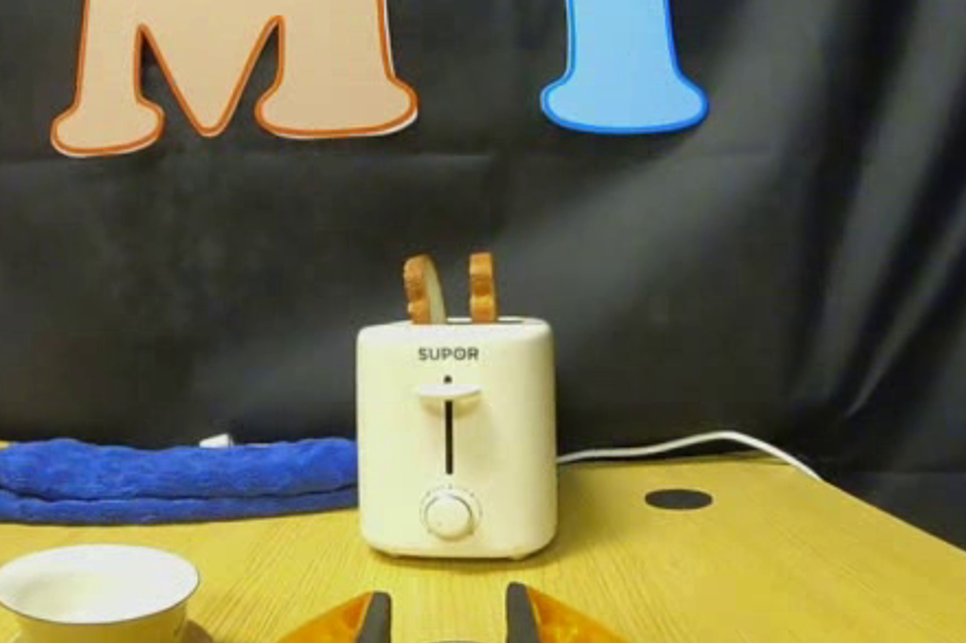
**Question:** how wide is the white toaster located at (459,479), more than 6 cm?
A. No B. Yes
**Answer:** B.

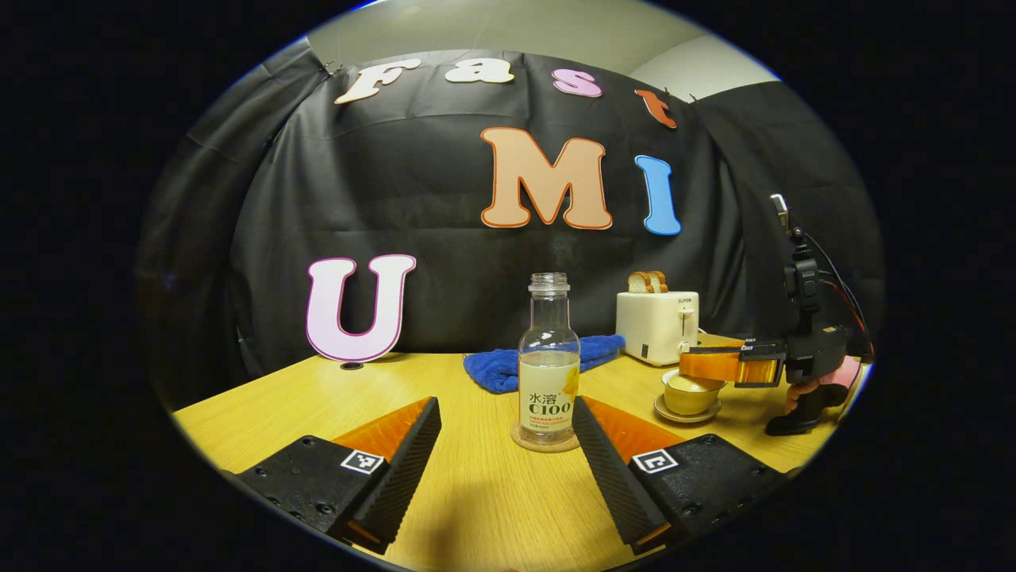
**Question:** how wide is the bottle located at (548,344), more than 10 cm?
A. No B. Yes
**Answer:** A.

